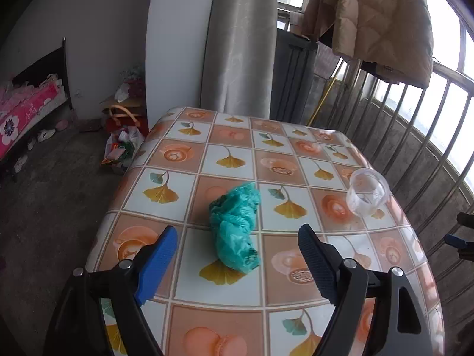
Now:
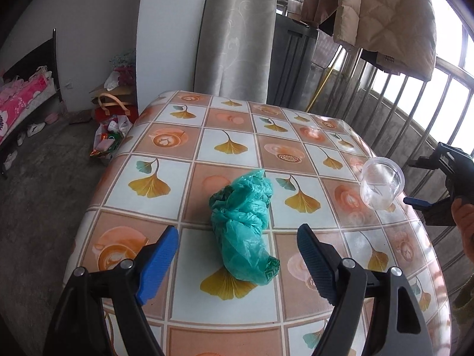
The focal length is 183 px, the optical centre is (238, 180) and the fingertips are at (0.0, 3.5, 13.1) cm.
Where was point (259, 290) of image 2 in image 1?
[247, 279]
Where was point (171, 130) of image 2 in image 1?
[179, 145]
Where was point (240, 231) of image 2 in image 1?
[229, 228]
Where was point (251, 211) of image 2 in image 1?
[240, 215]
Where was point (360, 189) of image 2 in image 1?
[347, 197]
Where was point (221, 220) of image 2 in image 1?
[216, 221]
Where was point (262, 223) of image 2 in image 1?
[250, 225]
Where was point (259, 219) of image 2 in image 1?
[247, 221]
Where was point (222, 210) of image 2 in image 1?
[218, 213]
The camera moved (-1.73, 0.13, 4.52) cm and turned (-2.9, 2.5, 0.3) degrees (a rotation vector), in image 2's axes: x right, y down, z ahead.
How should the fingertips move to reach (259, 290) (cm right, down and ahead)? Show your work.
Match in image 1: (247, 279)
Lens distortion: too large to triangulate
Estimated depth ~ 14.2 cm
Right of the camera ~ 2.0 cm
Down from the camera ~ 9.9 cm
Offset = (right, down, depth) - fingertips = (2.0, 9.9, 14.2) - (0.0, 3.5, 13.1) = (2.0, 6.4, 1.1) cm
Between the fingers? no
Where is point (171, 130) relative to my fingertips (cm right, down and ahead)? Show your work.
Match in image 1: (179, 145)
Lens distortion: small
Without the rotation = (179, 145) rotated by (2.9, -2.5, -0.3) degrees = (169, 135)
Shift in y = 135 - 130 = 5 px, too small to triangulate
Estimated depth ~ 29.8 cm
Right of the camera ~ -11.6 cm
Down from the camera ~ -8.9 cm
Offset = (right, down, depth) - fingertips = (-11.6, -8.9, 29.8) - (0.0, 3.5, 13.1) = (-11.6, -12.4, 16.7) cm
Between the fingers? no
